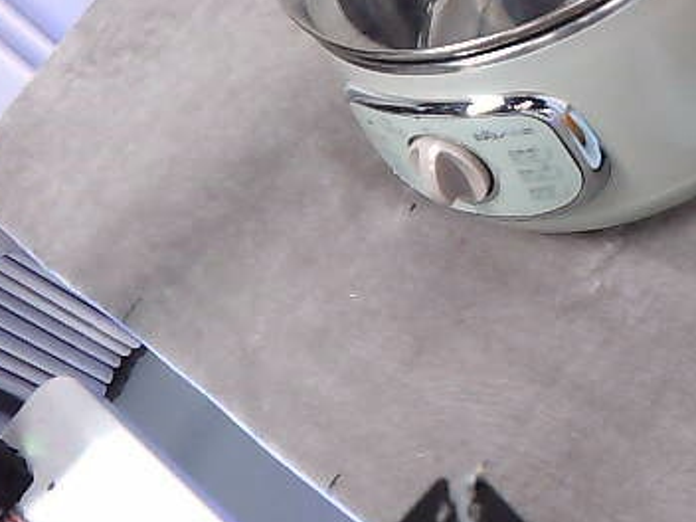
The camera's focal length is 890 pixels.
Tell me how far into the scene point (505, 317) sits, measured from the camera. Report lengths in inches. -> 16.9
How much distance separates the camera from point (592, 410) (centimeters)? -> 37.8
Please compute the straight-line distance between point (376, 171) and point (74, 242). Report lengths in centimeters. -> 25.5
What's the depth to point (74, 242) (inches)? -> 26.4
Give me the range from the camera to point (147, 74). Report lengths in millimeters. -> 738
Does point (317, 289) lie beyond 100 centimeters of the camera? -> nope
